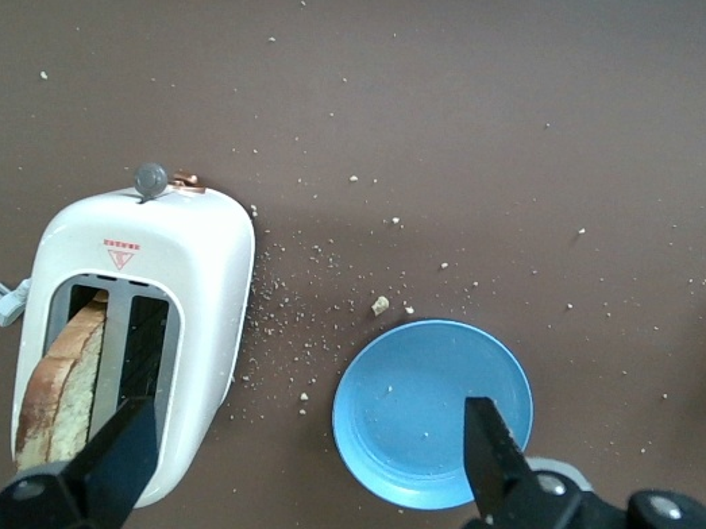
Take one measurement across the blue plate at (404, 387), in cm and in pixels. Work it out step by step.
Physical size ≈ 19.7 cm
Edge pixels: (360, 482), (500, 342)
Size in the image = √((500 − 360)² + (482 − 342)²) = 198 px
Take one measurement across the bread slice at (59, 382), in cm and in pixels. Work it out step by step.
Physical size ≈ 8.1 cm
Edge pixels: (48, 462), (69, 322)
Size in the image = √((69 − 48)² + (462 − 322)²) = 142 px
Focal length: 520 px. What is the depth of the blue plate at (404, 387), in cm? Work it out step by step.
Depth = focal length × physical size ÷ size in the image = 520 × 19.7 ÷ 198 = 51.7 cm
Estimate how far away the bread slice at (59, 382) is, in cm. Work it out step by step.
Depth = focal length × physical size ÷ size in the image = 520 × 8.1 ÷ 142 = 29.7 cm
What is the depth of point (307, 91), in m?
0.496
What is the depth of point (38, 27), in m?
0.481
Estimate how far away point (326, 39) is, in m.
0.492
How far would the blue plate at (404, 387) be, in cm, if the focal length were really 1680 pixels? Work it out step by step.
Depth = focal length × physical size ÷ size in the image = 1680 × 19.7 ÷ 198 = 167.2 cm
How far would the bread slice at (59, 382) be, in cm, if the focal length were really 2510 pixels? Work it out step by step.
Depth = focal length × physical size ÷ size in the image = 2510 × 8.1 ÷ 142 = 143.2 cm
